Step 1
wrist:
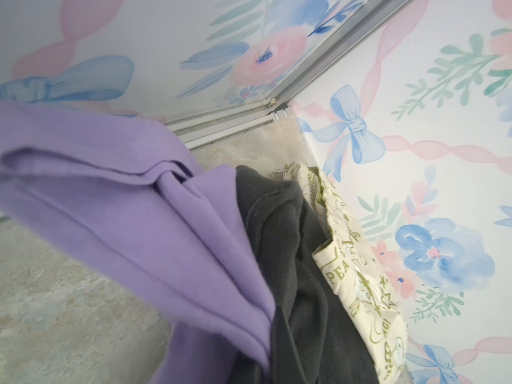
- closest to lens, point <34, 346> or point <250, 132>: Point <34, 346>
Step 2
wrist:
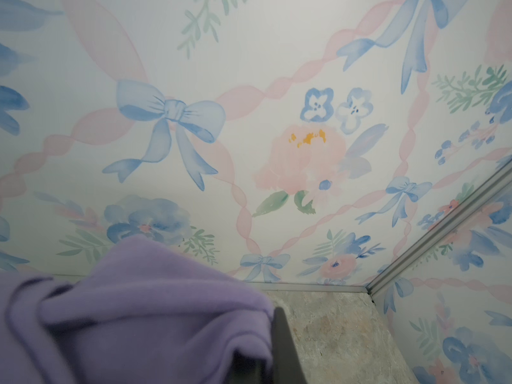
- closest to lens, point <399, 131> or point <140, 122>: Point <140, 122>
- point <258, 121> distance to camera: 355 mm
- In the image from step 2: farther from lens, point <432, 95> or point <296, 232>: Point <296, 232>
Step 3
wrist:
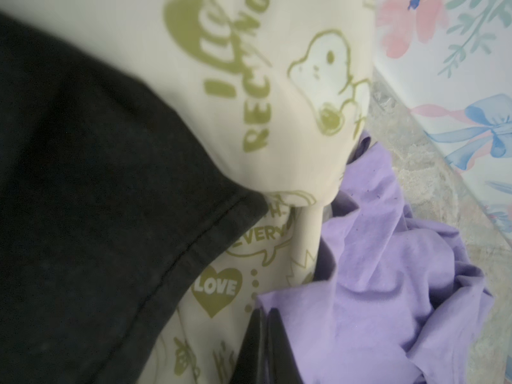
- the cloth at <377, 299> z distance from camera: 213 mm
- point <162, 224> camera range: 91 mm
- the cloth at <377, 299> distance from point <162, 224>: 224 mm
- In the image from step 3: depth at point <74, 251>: 66 mm
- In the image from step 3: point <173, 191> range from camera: 92 mm
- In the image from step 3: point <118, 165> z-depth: 78 mm
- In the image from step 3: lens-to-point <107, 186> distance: 77 mm
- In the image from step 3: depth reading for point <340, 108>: 75 mm
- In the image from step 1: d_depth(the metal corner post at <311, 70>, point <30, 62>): 248 mm
